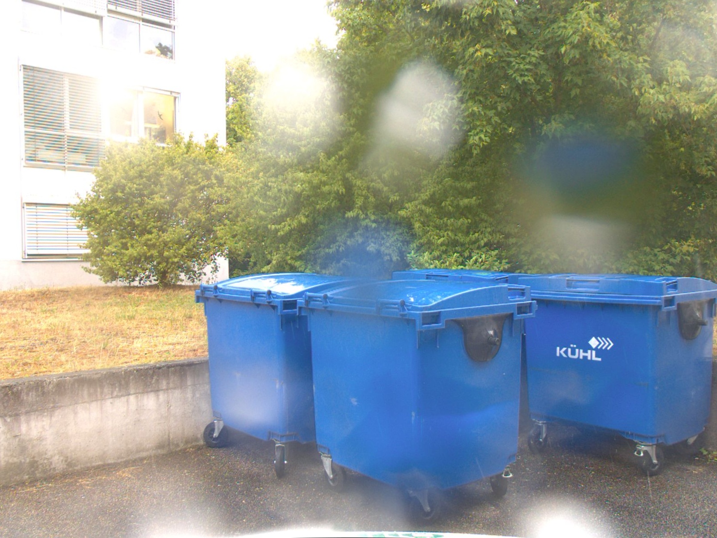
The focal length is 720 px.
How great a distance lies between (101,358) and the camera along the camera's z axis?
6.40 m

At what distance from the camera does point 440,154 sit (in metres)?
10.1

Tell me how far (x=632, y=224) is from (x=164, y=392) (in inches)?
320

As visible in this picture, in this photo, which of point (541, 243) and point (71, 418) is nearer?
point (71, 418)

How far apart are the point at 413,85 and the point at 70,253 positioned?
1148cm

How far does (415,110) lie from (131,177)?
6.61 m

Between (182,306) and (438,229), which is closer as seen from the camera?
(438,229)

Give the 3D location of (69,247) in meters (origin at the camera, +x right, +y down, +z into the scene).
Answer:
(-7.12, -0.51, 17.73)

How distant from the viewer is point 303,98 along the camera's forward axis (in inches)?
438

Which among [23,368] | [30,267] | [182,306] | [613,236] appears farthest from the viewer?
[30,267]

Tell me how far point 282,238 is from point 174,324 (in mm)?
2897

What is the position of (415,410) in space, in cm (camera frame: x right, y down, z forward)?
(31, 74, 400)

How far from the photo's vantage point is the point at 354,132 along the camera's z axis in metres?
9.90

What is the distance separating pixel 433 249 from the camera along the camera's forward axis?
9373 mm

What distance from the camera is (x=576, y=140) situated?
801 cm

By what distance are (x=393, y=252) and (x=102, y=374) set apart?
196 inches

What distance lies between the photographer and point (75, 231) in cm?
1779

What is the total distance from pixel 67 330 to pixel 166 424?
366 centimetres

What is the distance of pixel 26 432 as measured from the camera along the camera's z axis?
485cm

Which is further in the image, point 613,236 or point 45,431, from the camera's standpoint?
point 613,236

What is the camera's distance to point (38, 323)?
30.7 ft

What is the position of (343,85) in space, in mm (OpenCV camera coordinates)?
(-205, -2347, 9722)

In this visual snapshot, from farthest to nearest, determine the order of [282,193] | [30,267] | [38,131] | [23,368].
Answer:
[38,131], [30,267], [282,193], [23,368]
